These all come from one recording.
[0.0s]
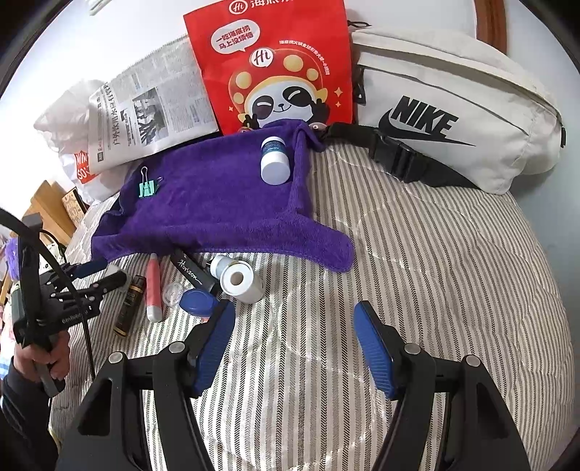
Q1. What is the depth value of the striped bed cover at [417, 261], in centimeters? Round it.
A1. 19

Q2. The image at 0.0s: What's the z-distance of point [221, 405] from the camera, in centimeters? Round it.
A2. 14

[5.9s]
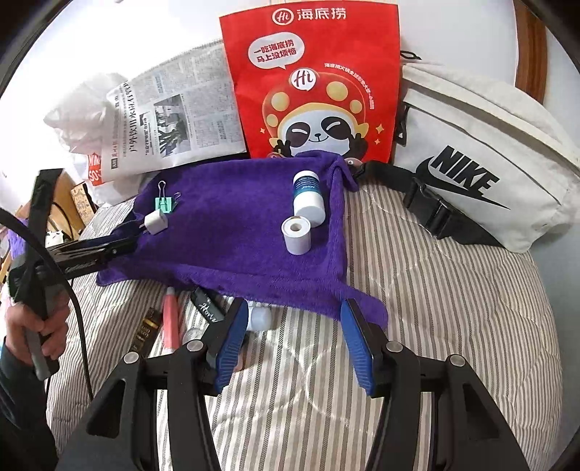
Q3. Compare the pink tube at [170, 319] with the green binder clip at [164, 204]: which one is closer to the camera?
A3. pink tube

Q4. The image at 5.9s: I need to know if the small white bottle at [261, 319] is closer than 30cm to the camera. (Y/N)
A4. Y

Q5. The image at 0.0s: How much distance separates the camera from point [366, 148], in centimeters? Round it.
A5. 31

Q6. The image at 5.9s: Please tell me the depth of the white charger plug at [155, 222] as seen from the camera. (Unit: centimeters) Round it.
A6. 28

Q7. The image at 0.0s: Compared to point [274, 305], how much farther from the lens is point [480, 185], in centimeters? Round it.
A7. 3

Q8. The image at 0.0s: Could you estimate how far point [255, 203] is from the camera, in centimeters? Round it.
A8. 26

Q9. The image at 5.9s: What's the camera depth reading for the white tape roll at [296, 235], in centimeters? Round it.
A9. 22

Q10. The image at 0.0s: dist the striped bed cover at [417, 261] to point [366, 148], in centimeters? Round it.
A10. 21

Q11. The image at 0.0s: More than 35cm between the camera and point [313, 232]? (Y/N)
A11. N

